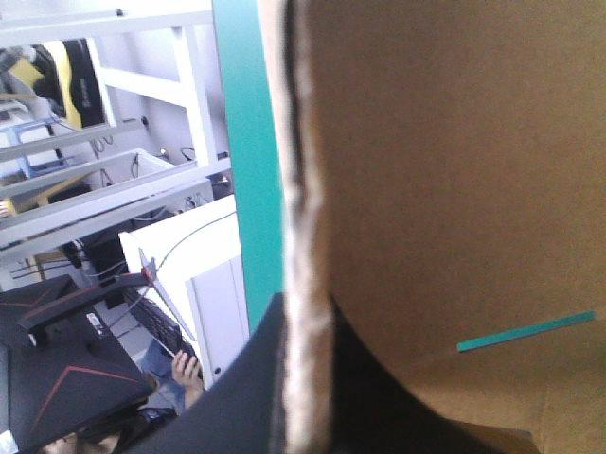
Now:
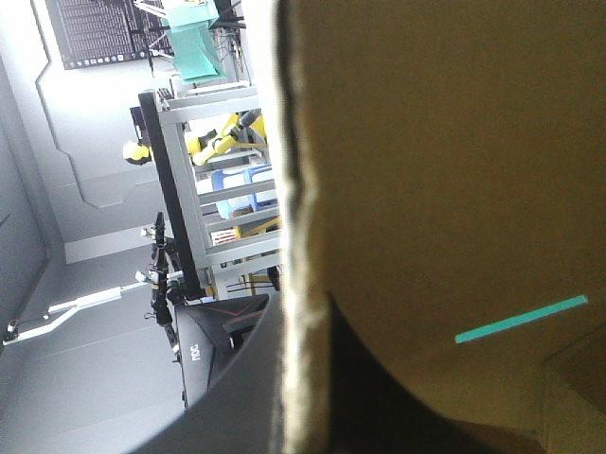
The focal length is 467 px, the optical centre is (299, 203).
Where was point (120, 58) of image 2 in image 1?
out of view
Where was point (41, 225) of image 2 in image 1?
out of view
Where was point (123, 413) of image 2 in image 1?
out of view
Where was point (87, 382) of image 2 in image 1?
out of view
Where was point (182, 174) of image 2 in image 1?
out of view
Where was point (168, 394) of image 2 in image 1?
out of view
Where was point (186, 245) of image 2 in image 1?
out of view
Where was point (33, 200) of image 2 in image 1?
out of view
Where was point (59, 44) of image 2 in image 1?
out of view
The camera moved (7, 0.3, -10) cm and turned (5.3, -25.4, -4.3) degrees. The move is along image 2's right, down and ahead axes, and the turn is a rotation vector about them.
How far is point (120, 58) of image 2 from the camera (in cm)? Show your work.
In image 1: out of view, so can't triangulate
Estimated depth ≈ 410.1 cm
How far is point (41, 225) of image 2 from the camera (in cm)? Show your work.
In image 1: out of view, so can't triangulate
Estimated depth ≈ 431.3 cm
